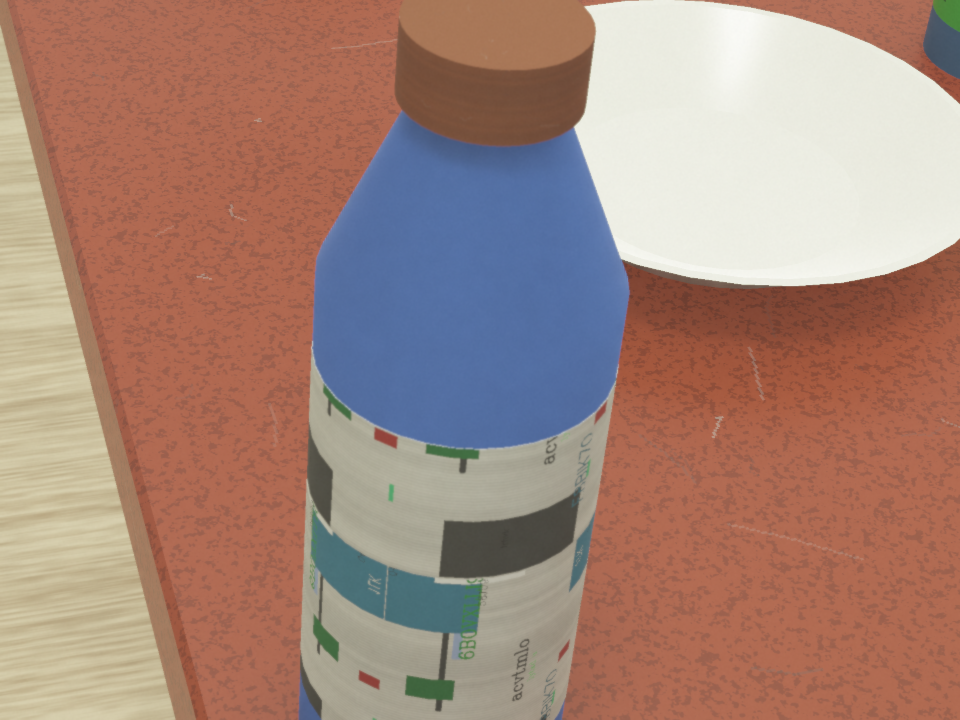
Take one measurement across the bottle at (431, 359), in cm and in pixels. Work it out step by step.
Physical size ≈ 5.1 cm
Endpoints: (311, 355), (617, 366)
Apparent size = √((617 − 311)² + (366 − 355)²) = 306 px
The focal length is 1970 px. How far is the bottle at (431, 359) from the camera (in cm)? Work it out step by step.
Depth = focal length × physical size / apparent size = 1970 × 5.1 / 306 = 32.8 cm
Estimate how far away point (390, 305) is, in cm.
30.7
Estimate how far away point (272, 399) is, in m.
0.47
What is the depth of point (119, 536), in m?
1.42
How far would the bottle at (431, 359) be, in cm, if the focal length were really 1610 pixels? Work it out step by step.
Depth = focal length × physical size / apparent size = 1610 × 5.1 / 306 = 26.8 cm
